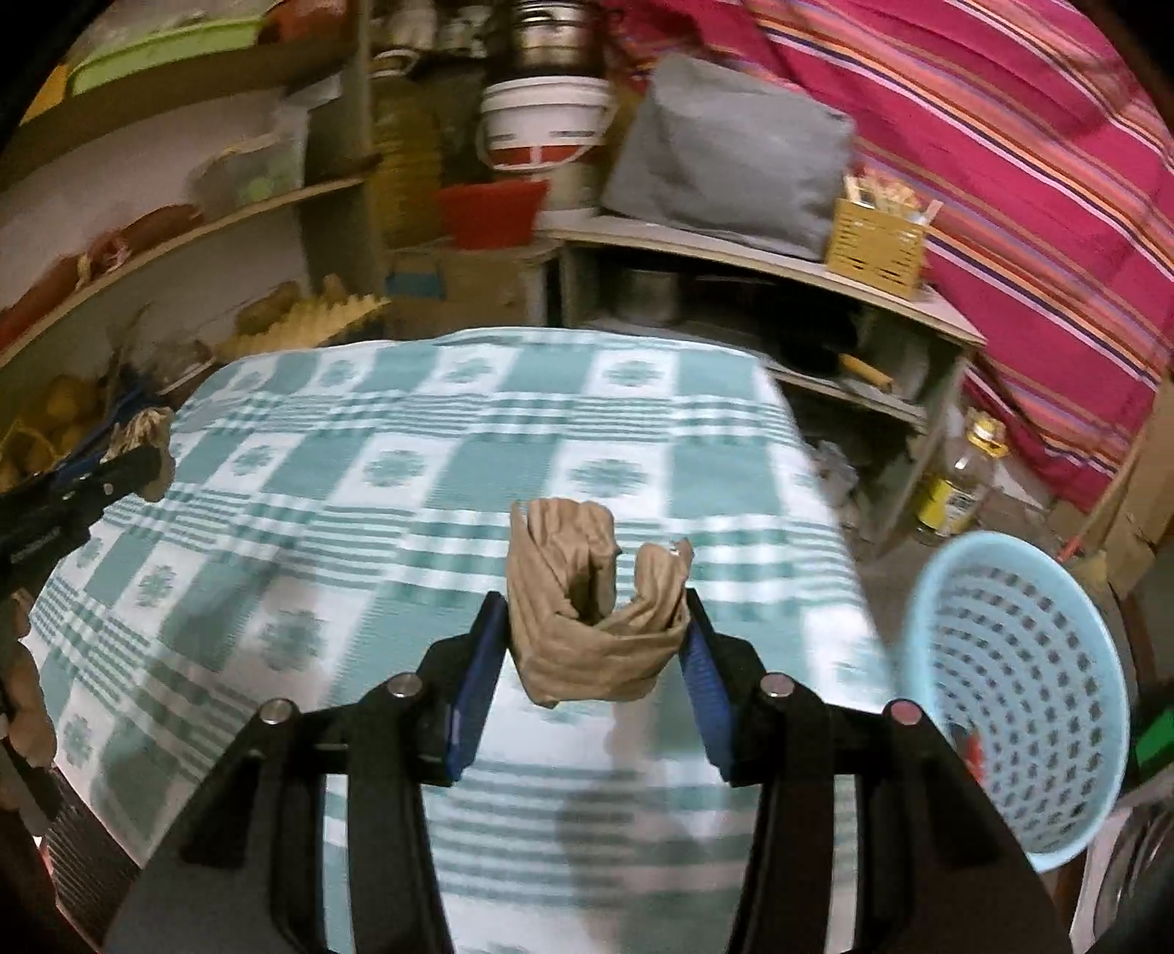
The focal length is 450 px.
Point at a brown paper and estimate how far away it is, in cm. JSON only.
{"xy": [577, 647], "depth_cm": 9.2}
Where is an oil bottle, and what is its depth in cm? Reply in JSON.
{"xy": [960, 485], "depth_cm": 79.2}
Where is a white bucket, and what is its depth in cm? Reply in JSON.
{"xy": [540, 124], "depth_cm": 72.6}
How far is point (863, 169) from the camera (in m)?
0.66
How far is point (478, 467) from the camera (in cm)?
32.0
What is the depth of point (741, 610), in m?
0.23
